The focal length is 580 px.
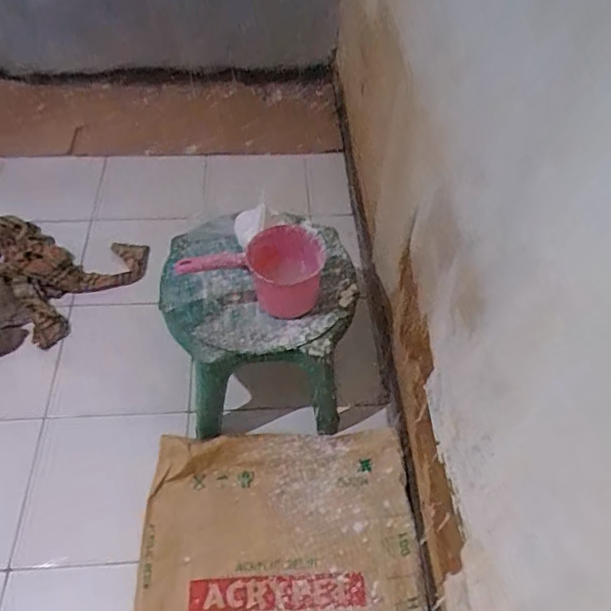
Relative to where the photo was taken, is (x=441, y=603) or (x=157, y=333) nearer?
(x=441, y=603)

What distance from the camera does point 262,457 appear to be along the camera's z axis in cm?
113.5

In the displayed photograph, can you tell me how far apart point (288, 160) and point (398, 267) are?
584mm

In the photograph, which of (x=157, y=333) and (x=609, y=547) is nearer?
(x=609, y=547)

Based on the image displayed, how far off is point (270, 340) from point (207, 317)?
12.4cm

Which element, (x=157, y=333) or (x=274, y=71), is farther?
(x=274, y=71)

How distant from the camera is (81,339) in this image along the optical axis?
132.6 cm

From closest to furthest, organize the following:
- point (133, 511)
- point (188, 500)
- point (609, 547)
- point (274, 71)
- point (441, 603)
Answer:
point (609, 547), point (441, 603), point (188, 500), point (133, 511), point (274, 71)

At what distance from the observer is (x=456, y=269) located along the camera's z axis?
821 millimetres

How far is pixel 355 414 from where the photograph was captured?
1244 millimetres

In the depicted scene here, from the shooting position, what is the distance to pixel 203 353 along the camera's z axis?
40.39 inches

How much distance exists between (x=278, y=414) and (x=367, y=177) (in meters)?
0.67

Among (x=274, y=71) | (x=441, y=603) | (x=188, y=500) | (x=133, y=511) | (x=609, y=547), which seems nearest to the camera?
(x=609, y=547)

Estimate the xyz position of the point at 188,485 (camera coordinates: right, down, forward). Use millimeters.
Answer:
(-226, 348, 1123)

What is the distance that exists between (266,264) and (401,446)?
1.516 ft

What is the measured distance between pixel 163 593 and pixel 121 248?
2.715 ft

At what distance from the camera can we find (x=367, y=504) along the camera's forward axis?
110.4 cm

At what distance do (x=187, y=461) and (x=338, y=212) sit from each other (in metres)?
0.82

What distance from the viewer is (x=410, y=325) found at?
42.28 inches

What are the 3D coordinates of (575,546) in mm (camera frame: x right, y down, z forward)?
(244, 218, 526)

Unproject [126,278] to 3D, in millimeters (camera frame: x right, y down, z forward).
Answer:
(-430, -66, 1396)

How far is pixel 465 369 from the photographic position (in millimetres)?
788

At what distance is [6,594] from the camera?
1018 millimetres
